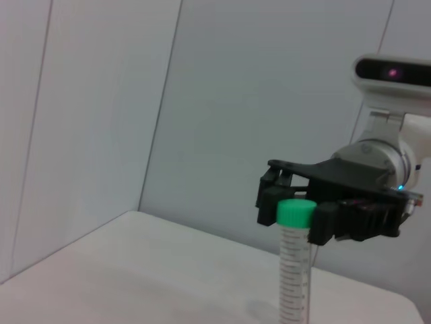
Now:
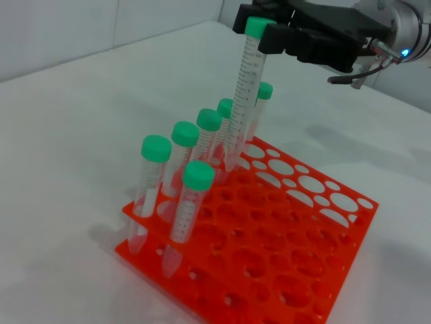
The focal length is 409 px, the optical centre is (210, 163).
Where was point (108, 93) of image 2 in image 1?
out of view
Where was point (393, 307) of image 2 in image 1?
out of view
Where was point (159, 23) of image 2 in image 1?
[71, 230]
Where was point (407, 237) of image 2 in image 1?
out of view
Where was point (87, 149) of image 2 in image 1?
out of view
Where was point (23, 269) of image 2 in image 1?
out of view
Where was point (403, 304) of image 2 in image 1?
out of view
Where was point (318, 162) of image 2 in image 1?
out of view
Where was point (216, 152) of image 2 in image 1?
out of view
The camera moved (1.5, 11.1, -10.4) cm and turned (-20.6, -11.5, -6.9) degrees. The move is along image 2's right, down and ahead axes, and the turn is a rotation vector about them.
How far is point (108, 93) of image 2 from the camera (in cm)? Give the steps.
In image 1: out of view, so can't triangulate
Estimated depth ≈ 57.1 cm
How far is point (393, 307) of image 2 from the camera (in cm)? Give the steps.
In image 1: out of view, so can't triangulate
Estimated depth ≈ 39.2 cm
